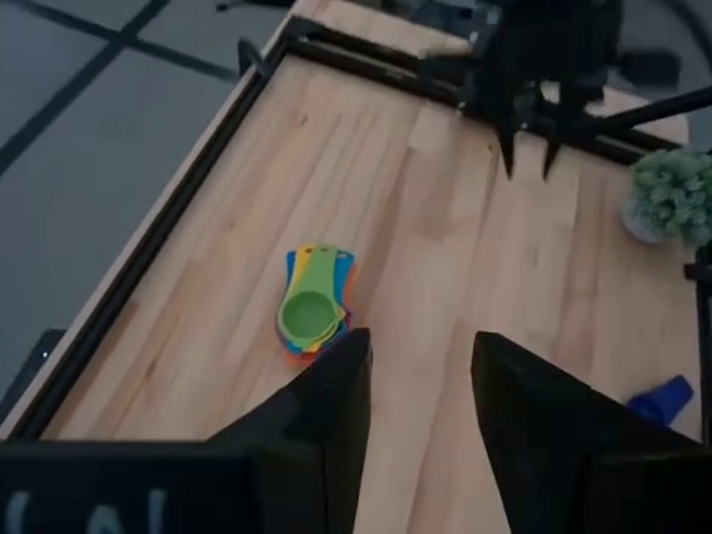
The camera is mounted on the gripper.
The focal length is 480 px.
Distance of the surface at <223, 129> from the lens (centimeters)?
72
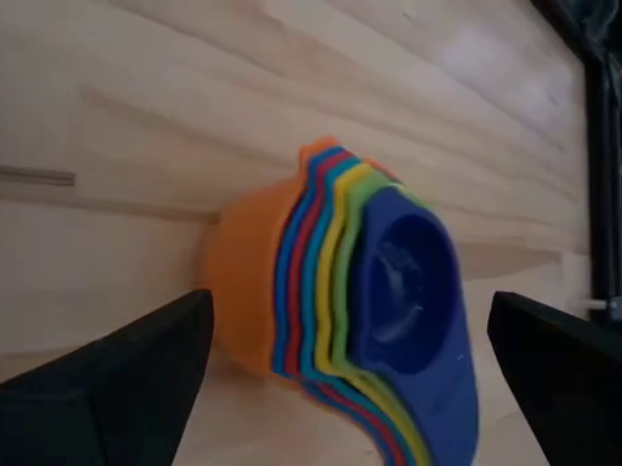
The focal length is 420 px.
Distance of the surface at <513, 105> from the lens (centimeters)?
38
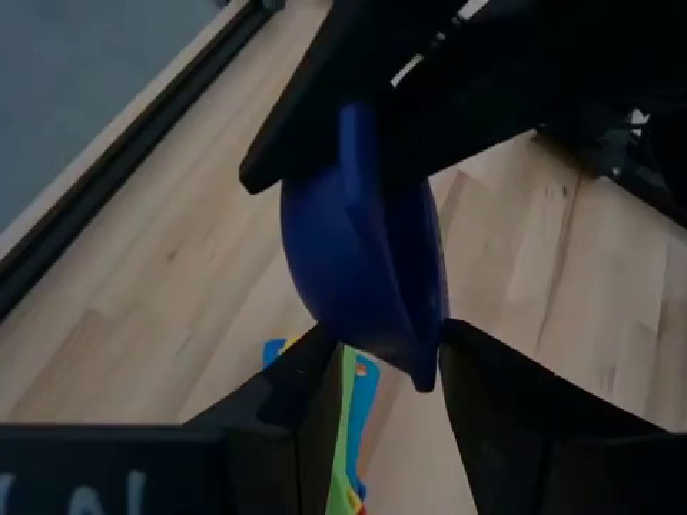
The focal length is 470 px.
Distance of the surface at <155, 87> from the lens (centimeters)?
41
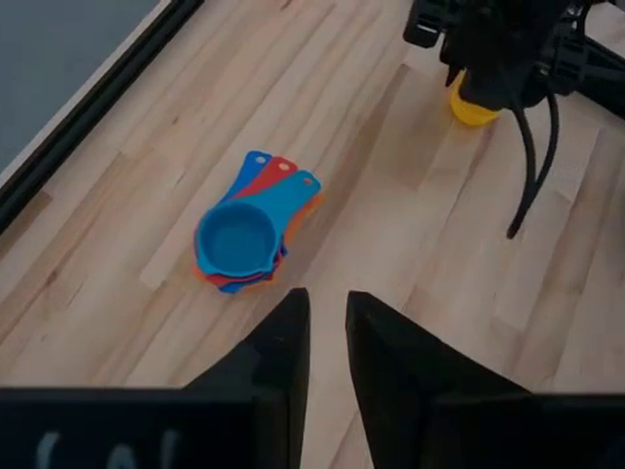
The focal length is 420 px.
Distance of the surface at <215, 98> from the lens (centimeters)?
48
